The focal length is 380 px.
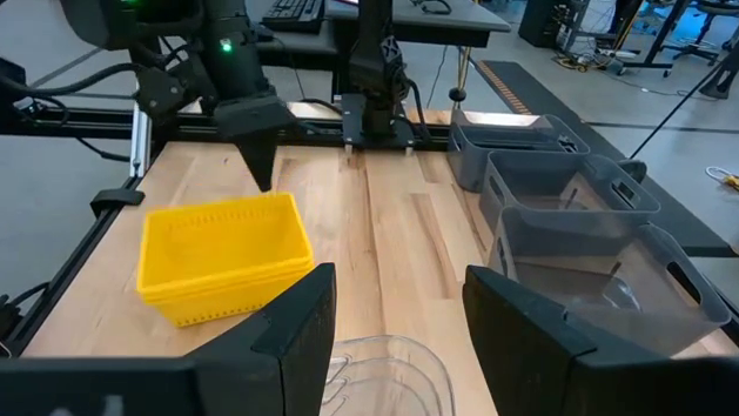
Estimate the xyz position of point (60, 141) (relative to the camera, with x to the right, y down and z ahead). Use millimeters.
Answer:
(-526, -113, 640)

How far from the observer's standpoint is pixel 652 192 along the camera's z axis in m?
2.204

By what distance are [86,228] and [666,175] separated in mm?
2939

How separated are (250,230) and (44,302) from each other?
0.211m

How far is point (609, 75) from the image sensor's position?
3909 millimetres

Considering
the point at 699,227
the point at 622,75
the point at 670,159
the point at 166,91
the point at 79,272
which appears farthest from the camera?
the point at 622,75

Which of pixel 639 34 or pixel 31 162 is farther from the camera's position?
pixel 639 34

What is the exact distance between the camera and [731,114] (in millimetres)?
3323

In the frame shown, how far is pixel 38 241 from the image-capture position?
448 mm

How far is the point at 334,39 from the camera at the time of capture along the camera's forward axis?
0.961 metres

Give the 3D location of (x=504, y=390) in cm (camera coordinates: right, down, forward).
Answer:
(2.9, 3.9, 8.1)

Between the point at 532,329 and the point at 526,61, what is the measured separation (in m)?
4.591

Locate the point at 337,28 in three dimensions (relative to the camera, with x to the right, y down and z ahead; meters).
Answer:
(-0.078, -0.440, 0.933)

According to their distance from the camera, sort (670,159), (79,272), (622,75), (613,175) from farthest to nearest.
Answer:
(622,75) > (670,159) > (613,175) > (79,272)

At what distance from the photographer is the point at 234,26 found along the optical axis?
321mm

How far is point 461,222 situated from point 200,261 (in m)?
0.344

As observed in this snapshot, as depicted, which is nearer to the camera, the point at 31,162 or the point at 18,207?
the point at 18,207

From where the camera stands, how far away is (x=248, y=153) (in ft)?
1.186

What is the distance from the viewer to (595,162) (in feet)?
1.892

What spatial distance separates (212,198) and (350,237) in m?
0.209

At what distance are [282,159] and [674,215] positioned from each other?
7.451ft

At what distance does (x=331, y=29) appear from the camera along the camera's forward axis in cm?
102.7
